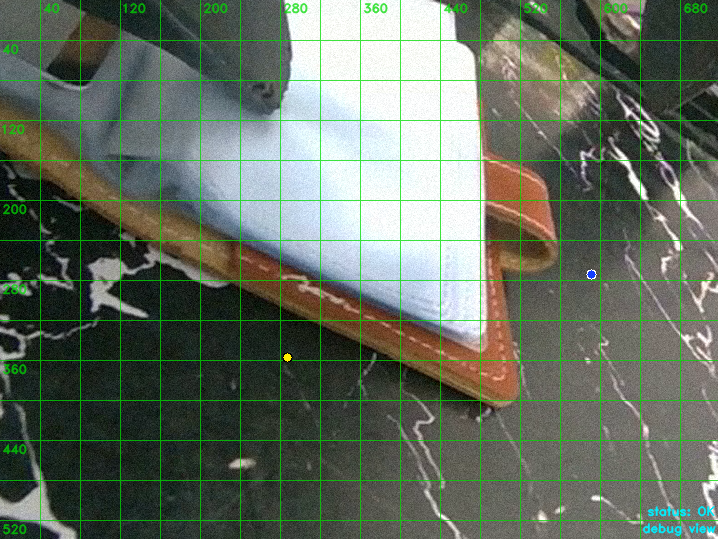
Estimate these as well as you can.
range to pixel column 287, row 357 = 12.1 cm
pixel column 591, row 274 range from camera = 20.2 cm
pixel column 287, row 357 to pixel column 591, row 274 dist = 10.8 cm
